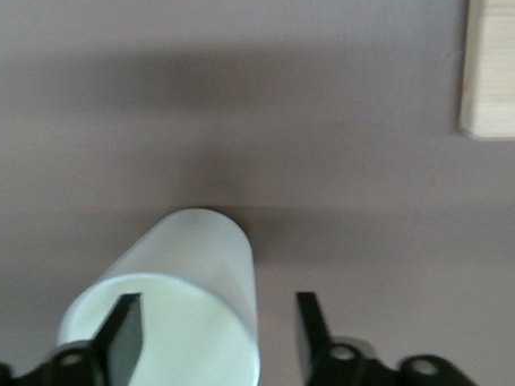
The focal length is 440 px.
Which side of the fingers is the cup on, and how far over? Use a full sentence.
Answer: Relative to the jaws, the side-to-side position of the cup is 1.1 centimetres left.
Where is the cup vertically relative to where my hand is pointing, in the wrist camera image? Use a full sentence.
Answer: Looking through the wrist camera, the vertical separation between the gripper's forward line and the cup is 1.3 centimetres up.
distance camera the cup
Use a full sentence.
Answer: The cup is at a depth of 17.1 centimetres.
